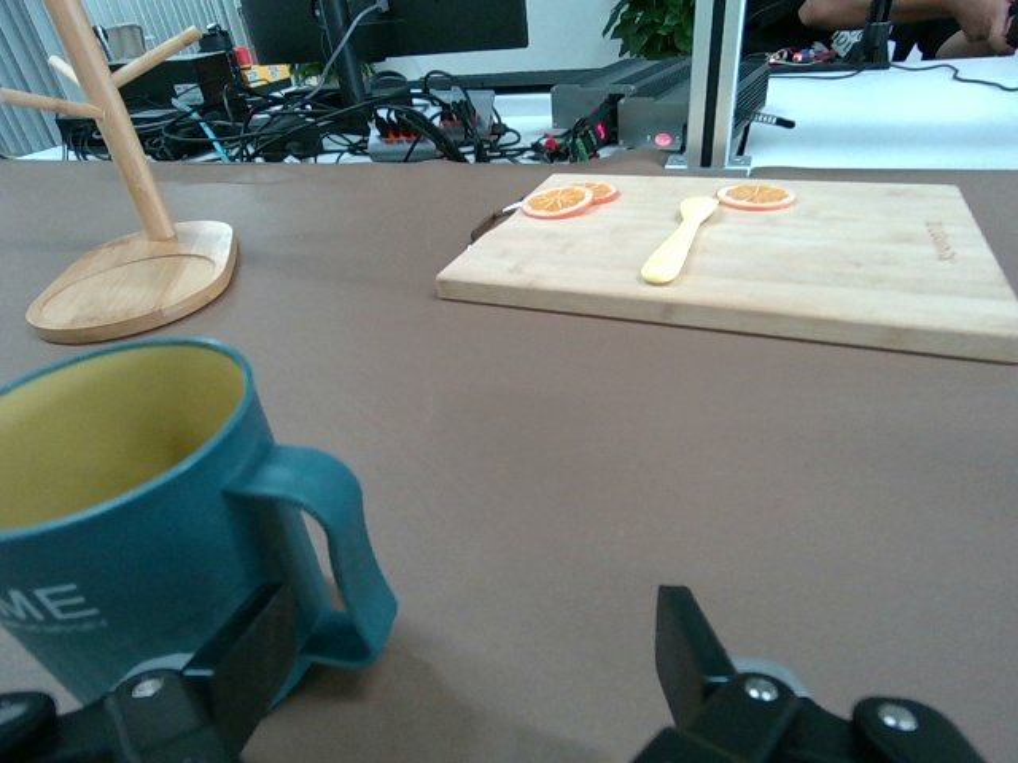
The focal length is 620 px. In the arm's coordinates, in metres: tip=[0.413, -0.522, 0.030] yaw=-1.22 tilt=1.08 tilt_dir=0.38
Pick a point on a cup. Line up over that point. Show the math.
Cup: at (153, 501)
Where the gripper would land: (491, 701)
Error right in the image ≈ -0.064 m
Error up in the image ≈ -0.003 m
Image right, in the arm's axes = (cos(yaw), sin(yaw)) = (cos(-1.22), sin(-1.22)) = (0.344, -0.939)
Image up, in the arm's axes = (-sin(yaw), cos(yaw)) = (0.939, 0.344)
Move = error right · image right + error up · image up = -0.064 · (0.344, -0.939) + (-0.003) · (0.939, 0.344) = (-0.025, 0.059) m
Target = tip + move = (0.413, -0.522) + (-0.025, 0.059) = (0.388, -0.463) m
Length of the move = √((-0.025)² + 0.059²) = 0.064 m
Lined up before the move (within 0.02 m)? 0.064 ≥ 0.02, so no
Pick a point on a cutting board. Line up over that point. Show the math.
Cutting board: at (885, 266)
Where the gripper would land: (491, 701)
Error right in the image ≈ 0.236 m
Error up in the image ≈ 0.243 m
Image right, in the arm's axes = (cos(yaw), sin(yaw)) = (cos(-1.22), sin(-1.22)) = (0.344, -0.939)
Image up, in the arm's axes = (-sin(yaw), cos(yaw)) = (0.939, 0.344)
Move = error right · image right + error up · image up = 0.236 · (0.344, -0.939) + 0.243 · (0.939, 0.344) = (0.309, -0.138) m
Target = tip + move = (0.413, -0.522) + (0.309, -0.138) = (0.722, -0.660) m
Length of the move = √(0.309² + (-0.138)²) = 0.338 m
Lined up before the move (within 0.02 m)? 0.338 ≥ 0.02, so no
